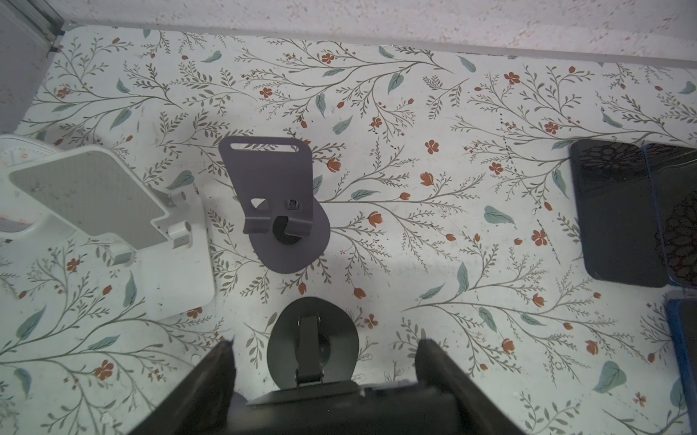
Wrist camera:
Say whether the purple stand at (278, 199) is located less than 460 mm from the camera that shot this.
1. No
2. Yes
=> 2
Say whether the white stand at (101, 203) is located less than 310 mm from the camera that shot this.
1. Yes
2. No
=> 1
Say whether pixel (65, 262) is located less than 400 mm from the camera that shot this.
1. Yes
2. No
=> 1
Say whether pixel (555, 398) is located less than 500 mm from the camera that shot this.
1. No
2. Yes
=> 2
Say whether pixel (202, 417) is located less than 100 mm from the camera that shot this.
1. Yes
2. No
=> 1
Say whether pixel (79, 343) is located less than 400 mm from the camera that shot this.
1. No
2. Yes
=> 2
